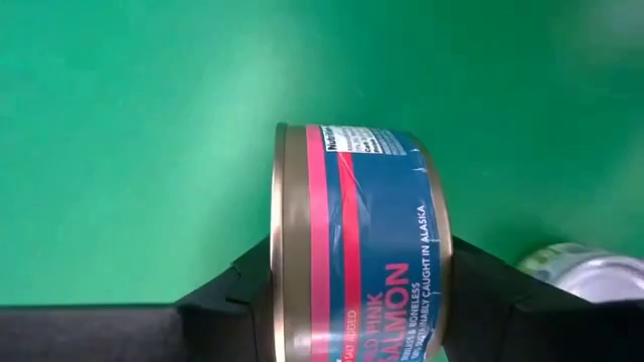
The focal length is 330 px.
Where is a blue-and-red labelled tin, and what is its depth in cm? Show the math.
Position in the image: (360, 237)
Edge pixels: (272, 243), (450, 243)
Span in the image = 450 − 272 = 178 px
Actual span ≈ 4.2 cm
Distance = focal length × actual span ÷ span in the image = 330 × 4.2 ÷ 178 = 7.8 cm
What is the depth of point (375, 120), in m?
0.179
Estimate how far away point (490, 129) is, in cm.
18.6
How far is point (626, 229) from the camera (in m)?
0.198
